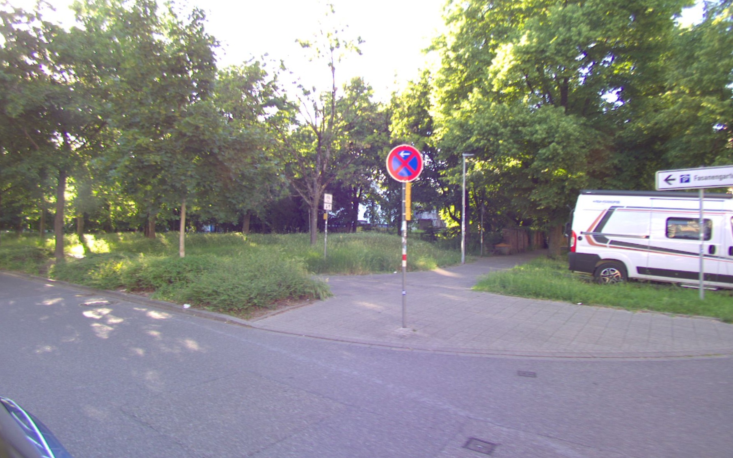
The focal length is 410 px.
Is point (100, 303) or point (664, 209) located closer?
point (100, 303)

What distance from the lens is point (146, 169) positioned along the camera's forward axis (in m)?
9.83

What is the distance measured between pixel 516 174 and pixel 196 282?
14839mm

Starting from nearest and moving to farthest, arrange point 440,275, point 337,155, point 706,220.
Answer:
point 706,220
point 440,275
point 337,155

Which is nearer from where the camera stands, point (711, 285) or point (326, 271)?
point (711, 285)

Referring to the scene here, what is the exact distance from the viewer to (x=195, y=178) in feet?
34.9

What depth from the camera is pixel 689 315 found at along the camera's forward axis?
7.95 meters

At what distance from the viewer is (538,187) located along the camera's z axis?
20.3 metres

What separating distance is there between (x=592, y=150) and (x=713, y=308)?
35.2 ft

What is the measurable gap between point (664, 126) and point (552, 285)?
889 cm

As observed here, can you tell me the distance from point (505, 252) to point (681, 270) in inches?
675

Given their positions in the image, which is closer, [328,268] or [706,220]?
[706,220]

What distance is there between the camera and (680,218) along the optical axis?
10.2 meters

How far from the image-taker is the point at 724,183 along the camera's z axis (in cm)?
824

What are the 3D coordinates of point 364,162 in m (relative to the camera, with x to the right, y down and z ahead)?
(-0.19, -5.13, 32.72)

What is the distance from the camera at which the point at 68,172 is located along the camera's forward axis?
15557 mm

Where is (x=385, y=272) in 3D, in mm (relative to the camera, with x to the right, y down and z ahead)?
(657, 1480, 14310)

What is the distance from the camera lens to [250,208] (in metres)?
11.7

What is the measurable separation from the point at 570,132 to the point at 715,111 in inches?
154

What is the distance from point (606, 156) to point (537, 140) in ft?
13.4

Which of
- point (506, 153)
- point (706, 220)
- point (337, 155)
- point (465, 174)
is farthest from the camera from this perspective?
point (337, 155)

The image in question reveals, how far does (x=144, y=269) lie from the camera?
1029 cm

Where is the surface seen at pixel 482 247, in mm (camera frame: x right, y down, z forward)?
(7570, 1194, 26753)
